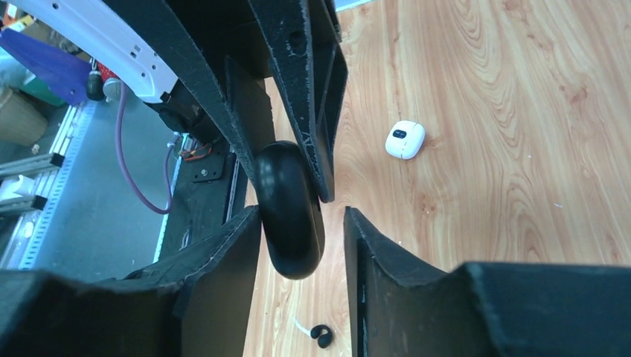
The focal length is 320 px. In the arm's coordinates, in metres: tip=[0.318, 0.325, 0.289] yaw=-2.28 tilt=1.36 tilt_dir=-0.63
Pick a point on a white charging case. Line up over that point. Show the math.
White charging case: at (404, 141)
Going straight down, the gripper lands at: (299, 215)
Error right in the image ≈ 0.046 m
Error up in the image ≈ 0.182 m
Image right, in the arm's axes = (cos(yaw), sin(yaw)) = (cos(-2.28), sin(-2.28)) = (-0.651, -0.759)
Image up, in the arm's axes = (-sin(yaw), cos(yaw)) = (0.759, -0.651)
Move = error right * image right + error up * image up = 0.046 * (-0.651, -0.759) + 0.182 * (0.759, -0.651) = (0.108, -0.153) m
Goal = tip + move = (0.318, 0.325) + (0.108, -0.153) = (0.426, 0.172) m
Distance to move = sqrt(0.108^2 + (-0.153)^2) = 0.187 m
Already lined up (within 0.02 m)? 0.187 >= 0.02, so no
